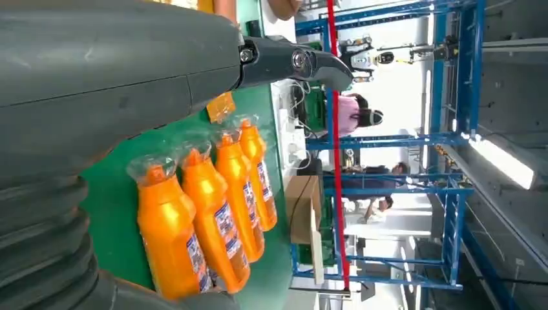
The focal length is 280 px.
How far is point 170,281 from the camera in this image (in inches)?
12.98

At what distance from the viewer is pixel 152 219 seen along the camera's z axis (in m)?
0.323

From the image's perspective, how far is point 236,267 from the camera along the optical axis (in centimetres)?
46.7

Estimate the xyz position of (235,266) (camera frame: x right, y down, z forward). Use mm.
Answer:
(-74, 185, 463)

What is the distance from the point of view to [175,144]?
17.44 inches

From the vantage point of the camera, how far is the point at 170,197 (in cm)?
33.4

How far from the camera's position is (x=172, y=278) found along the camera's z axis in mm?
329

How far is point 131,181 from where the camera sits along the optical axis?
356 millimetres

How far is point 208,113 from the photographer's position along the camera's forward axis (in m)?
0.530

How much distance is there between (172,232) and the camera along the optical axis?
323mm
